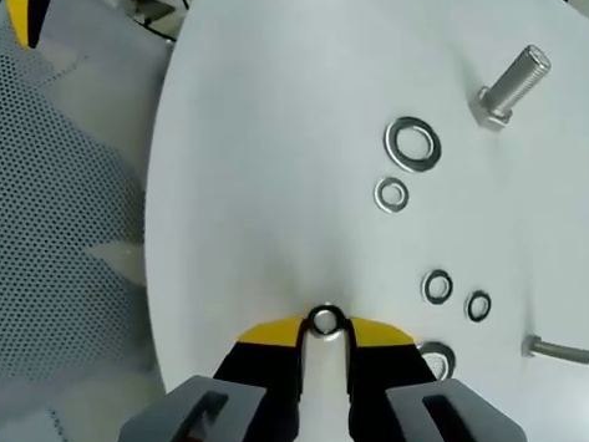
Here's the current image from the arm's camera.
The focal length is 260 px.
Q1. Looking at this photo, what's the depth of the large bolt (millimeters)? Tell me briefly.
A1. About 109 millimetres from the camera.

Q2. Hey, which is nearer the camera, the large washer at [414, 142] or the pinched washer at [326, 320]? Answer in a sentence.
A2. The pinched washer is closer.

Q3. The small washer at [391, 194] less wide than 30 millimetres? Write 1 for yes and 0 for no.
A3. 1

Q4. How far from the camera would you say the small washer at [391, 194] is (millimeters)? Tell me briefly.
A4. Looks like 134 millimetres.

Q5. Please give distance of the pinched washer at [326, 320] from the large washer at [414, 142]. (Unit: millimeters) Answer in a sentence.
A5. They're about 107 millimetres apart.

